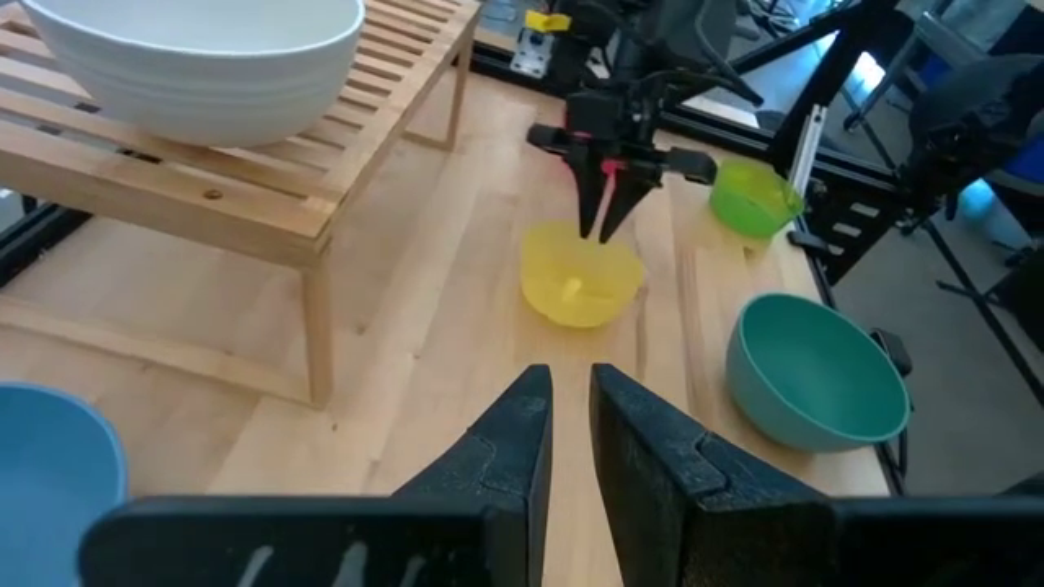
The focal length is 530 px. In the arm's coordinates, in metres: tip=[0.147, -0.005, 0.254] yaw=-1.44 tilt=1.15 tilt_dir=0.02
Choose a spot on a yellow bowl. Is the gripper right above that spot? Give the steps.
Yellow bowl: pixel (581, 274)
Going straight down, the gripper lands: below the picture
Offset right in the picture ~ 0.109 m
Offset up in the picture ~ 0.334 m
Picture right, in the arm's axes = (cos(yaw), sin(yaw)) = (cos(-1.44), sin(-1.44)) = (0.130, -0.991)
Picture up, in the arm's axes = (-sin(yaw), cos(yaw)) = (0.991, 0.130)
Move = offset right * picture right + offset up * picture up = 0.109 * (0.130, -0.991) + 0.334 * (0.991, 0.130) = (0.345, -0.065) m
New position = tip + move = (0.147, -0.005) + (0.345, -0.065) = (0.492, -0.070) m
Length of the move = sqrt(0.345**2 + (-0.065)**2) = 0.351 m
Lined up (within 0.02 m)? 0.351 >= 0.02, so no
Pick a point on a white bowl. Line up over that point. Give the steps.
White bowl: pixel (219, 72)
Going straight down, the gripper lands: below the picture
Offset right in the picture ~ -0.139 m
Offset up in the picture ~ 0.165 m
Picture right, in the arm's axes = (cos(yaw), sin(yaw)) = (cos(-1.44), sin(-1.44)) = (0.130, -0.991)
Picture up, in the arm's axes = (-sin(yaw), cos(yaw)) = (0.991, 0.130)
Move = offset right * picture right + offset up * picture up = -0.139 * (0.130, -0.991) + 0.165 * (0.991, 0.130) = (0.145, 0.159) m
New position = tip + move = (0.147, -0.005) + (0.145, 0.159) = (0.292, 0.154) m
Length of the move = sqrt(0.145**2 + 0.159**2) = 0.215 m
Lined up before moving (within 0.02 m)? 0.215 >= 0.02, so no
